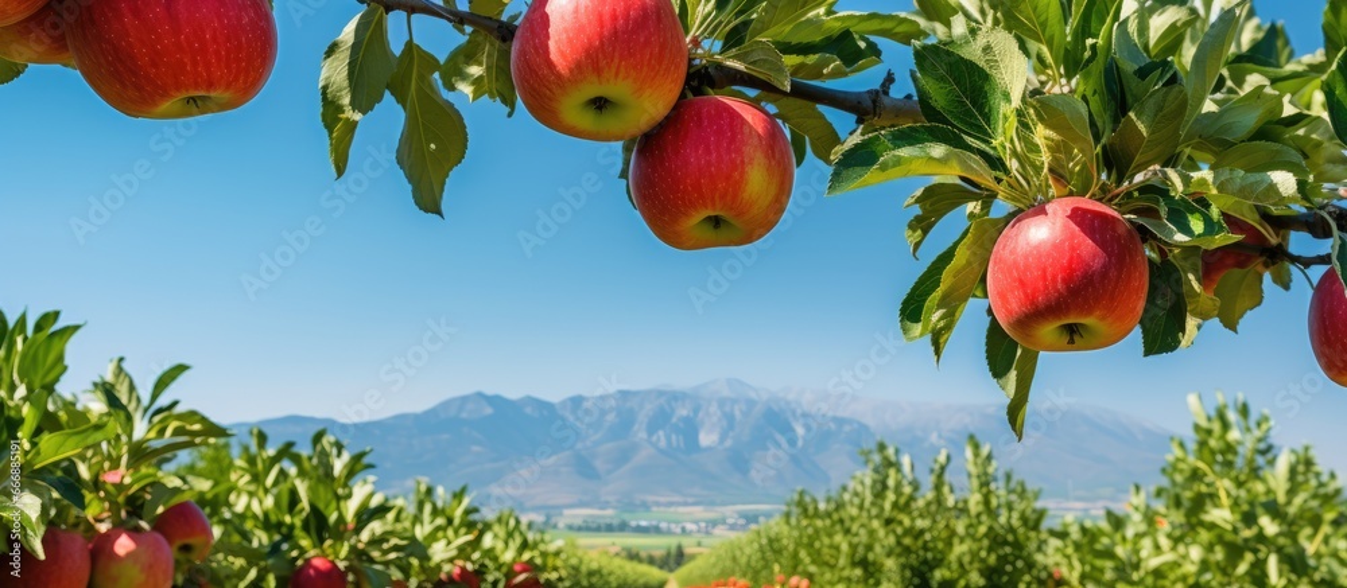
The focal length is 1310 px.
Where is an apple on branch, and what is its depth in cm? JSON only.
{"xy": [1068, 276], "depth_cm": 60.4}
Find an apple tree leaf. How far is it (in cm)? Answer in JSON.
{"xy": [907, 158], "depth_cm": 54.7}
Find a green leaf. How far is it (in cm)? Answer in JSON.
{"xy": [426, 128], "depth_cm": 68.0}
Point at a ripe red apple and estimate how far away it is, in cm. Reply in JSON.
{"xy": [713, 174], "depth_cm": 66.3}
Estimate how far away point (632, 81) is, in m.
0.62
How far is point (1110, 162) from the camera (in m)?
0.62
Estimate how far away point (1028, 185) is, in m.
0.64
